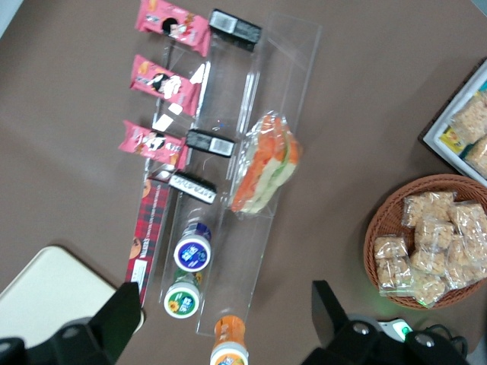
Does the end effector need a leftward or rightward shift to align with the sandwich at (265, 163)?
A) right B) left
A
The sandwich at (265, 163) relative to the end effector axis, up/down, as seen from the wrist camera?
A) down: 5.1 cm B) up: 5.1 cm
B
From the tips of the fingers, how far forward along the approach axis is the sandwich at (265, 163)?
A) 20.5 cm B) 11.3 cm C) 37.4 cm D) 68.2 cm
A
